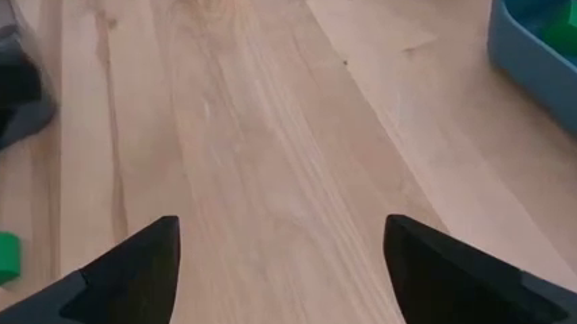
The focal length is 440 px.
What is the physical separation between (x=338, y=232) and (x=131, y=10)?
12.33 inches

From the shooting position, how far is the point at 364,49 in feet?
1.17

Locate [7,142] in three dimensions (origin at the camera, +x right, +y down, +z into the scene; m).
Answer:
(-0.225, -0.016, 0.325)

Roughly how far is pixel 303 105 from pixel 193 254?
0.14 metres

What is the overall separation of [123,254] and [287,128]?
0.804 ft

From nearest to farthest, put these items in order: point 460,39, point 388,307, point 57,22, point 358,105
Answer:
1. point 388,307
2. point 358,105
3. point 460,39
4. point 57,22

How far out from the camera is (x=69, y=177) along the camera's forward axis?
31.0 centimetres

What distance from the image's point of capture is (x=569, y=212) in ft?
0.86

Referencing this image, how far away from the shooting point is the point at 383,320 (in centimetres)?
23.7

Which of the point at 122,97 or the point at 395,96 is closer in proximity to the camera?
the point at 395,96

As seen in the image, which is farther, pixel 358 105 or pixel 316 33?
pixel 316 33

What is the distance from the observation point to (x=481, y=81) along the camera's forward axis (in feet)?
1.06

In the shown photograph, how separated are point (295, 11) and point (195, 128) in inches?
5.90

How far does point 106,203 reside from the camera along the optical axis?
0.29 m

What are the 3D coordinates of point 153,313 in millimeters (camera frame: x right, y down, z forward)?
(-26, 29, 82)

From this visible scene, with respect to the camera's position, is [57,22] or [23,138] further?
[57,22]

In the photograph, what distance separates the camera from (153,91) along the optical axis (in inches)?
13.94

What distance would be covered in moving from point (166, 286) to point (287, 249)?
0.18 m

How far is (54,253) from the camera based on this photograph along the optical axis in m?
0.28

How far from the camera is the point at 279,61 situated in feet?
1.18

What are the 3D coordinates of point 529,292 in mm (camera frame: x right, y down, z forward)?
(36, 20, 70)

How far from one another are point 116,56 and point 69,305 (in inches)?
14.59

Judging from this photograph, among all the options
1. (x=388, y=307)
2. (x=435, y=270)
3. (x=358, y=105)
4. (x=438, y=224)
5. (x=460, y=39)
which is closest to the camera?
(x=435, y=270)
